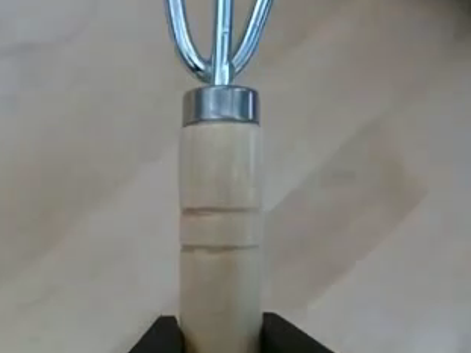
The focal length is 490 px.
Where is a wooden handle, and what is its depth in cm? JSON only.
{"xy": [220, 153], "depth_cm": 8.6}
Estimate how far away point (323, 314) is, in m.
0.219
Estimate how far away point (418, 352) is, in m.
0.241
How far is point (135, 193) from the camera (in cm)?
18.3
